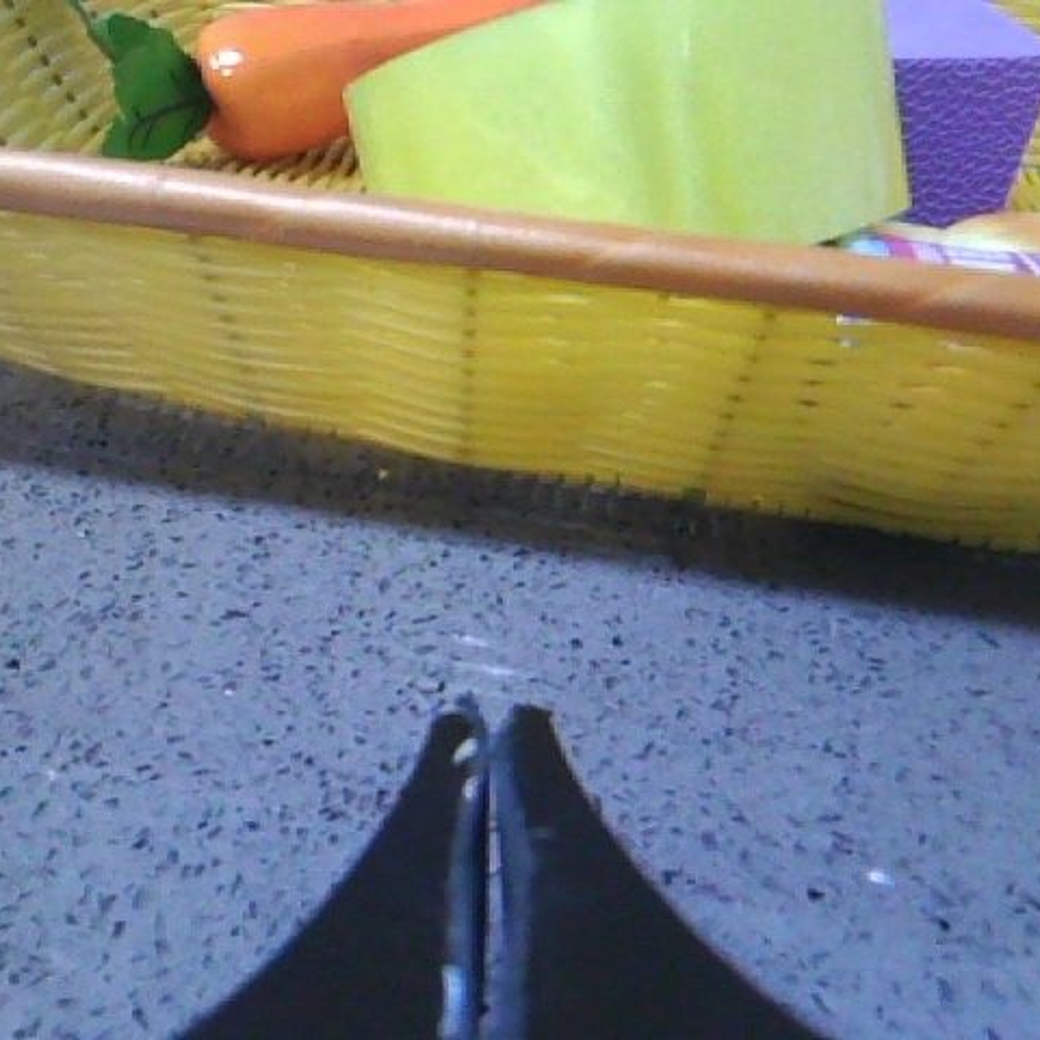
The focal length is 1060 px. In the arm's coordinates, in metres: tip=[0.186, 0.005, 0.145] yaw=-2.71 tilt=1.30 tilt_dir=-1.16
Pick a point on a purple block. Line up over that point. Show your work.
Purple block: at (965, 100)
Where the gripper would land: (476, 992)
Gap right in the image: about 0.129 m
Gap up in the image: about 0.214 m
Image right, in the arm's axes = (cos(yaw), sin(yaw)) = (cos(-2.71), sin(-2.71)) = (-0.908, -0.418)
Image up, in the arm's axes = (-sin(yaw), cos(yaw)) = (0.418, -0.908)
Move = gap right * image right + gap up * image up = 0.129 * (-0.908, -0.418) + 0.214 * (0.418, -0.908) = (-0.028, -0.248) m
New position = tip + move = (0.186, 0.005) + (-0.028, -0.248) = (0.158, -0.243) m
Length of the move = sqrt((-0.028)^2 + (-0.248)^2) = 0.250 m
Already lined up (within 0.02 m)? 0.250 >= 0.02, so no
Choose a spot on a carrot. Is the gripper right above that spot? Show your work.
Carrot: at (330, 63)
Where the gripper would land: (476, 992)
Gap right in the image: about -0.043 m
Gap up in the image: about 0.255 m
Image right, in the arm's axes = (cos(yaw), sin(yaw)) = (cos(-2.71), sin(-2.71)) = (-0.908, -0.418)
Image up, in the arm's axes = (-sin(yaw), cos(yaw)) = (0.418, -0.908)
Move = gap right * image right + gap up * image up = -0.043 * (-0.908, -0.418) + 0.255 * (0.418, -0.908) = (0.146, -0.214) m
New position = tip + move = (0.186, 0.005) + (0.146, -0.214) = (0.332, -0.209) m
Length of the move = sqrt(0.146^2 + (-0.214)^2) = 0.259 m
Lined up (within 0.02 m)? 0.259 >= 0.02, so no
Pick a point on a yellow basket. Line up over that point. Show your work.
Yellow basket: at (436, 349)
Where the gripper would land: (476, 992)
Gap right in the image: about -0.009 m
Gap up in the image: about 0.089 m
Image right, in the arm's axes = (cos(yaw), sin(yaw)) = (cos(-2.71), sin(-2.71)) = (-0.908, -0.418)
Image up, in the arm's axes = (-sin(yaw), cos(yaw)) = (0.418, -0.908)
Move = gap right * image right + gap up * image up = -0.009 * (-0.908, -0.418) + 0.089 * (0.418, -0.908) = (0.045, -0.077) m
New position = tip + move = (0.186, 0.005) + (0.045, -0.077) = (0.231, -0.072) m
Length of the move = sqrt(0.045^2 + (-0.077)^2) = 0.089 m
Already lined up (within 0.02 m)? 0.089 >= 0.02, so no
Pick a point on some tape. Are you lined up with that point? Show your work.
Tape: at (655, 109)
Where the gripper would land: (476, 992)
Gap right in the image: about 0.027 m
Gap up in the image: about 0.106 m
Image right, in the arm's axes = (cos(yaw), sin(yaw)) = (cos(-2.71), sin(-2.71)) = (-0.908, -0.418)
Image up, in the arm's axes = (-sin(yaw), cos(yaw)) = (0.418, -0.908)
Move = gap right * image right + gap up * image up = 0.027 * (-0.908, -0.418) + 0.106 * (0.418, -0.908) = (0.020, -0.108) m
New position = tip + move = (0.186, 0.005) + (0.020, -0.108) = (0.206, -0.103) m
Length of the move = sqrt(0.020^2 + (-0.108)^2) = 0.110 m
Lined up (within 0.02 m)? 0.110 >= 0.02, so no
